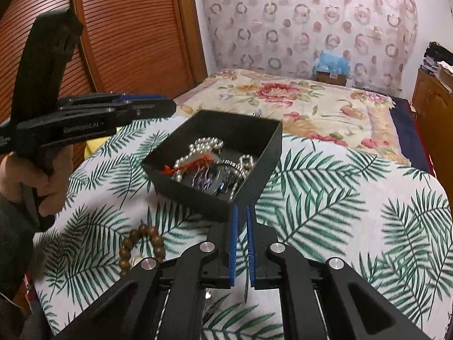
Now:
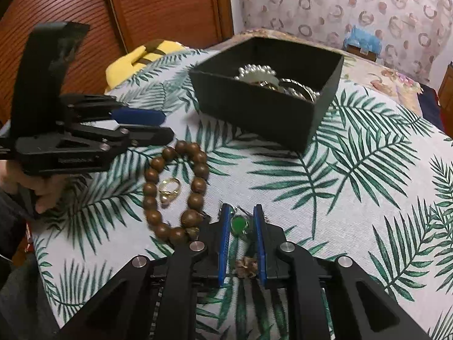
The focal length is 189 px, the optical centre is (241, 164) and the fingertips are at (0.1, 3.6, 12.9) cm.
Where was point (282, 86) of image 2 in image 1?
[220, 165]
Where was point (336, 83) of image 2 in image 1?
[274, 152]
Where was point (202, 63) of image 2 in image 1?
[158, 146]
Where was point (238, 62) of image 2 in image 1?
[190, 136]
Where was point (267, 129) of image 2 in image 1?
[207, 213]
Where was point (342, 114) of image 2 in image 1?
[283, 181]
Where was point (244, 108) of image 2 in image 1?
[185, 198]
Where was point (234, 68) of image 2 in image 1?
[187, 144]
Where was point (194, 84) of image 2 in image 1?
[147, 172]
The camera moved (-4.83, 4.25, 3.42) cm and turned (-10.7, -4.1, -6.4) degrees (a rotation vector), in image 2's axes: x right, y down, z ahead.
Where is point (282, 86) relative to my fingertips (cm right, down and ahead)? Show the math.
Same point in image 1: (220, 165)
Lens distortion: small
Without the rotation = (220, 165) rotated by (10.7, 4.1, 6.4) degrees = (235, 128)
Parallax in x = 235 - 282 = -47 px
Pixels from centre = 235 - 241 = -6 px
Depth = (focal length · move right - pixels from centre · move ahead) / parallax = (189 · (-4.83) - (-6) · 3.42) / (-47) = (-912.87 - (-20.52)) / (-47) = -892.35 / (-47) = 19.0 cm
Right of the camera ≈ 4.4 cm
Down from the camera ≈ -8.5 cm
From the fingertips = (right, down, depth) - fingertips = (4.4, -8.5, 19.0) - (0.1, 3.6, 12.9) = (4.3, -12.1, 6.1) cm
Between the fingers? no
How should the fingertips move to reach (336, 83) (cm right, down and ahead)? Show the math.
Same point in image 1: (274, 152)
Lens distortion: too large to triangulate
Depth ≈ 17.6 cm
Right of the camera ≈ 10.5 cm
Down from the camera ≈ -8.9 cm
From the fingertips = (right, down, depth) - fingertips = (10.5, -8.9, 17.6) - (0.1, 3.6, 12.9) = (10.4, -12.5, 4.7) cm
Between the fingers? no
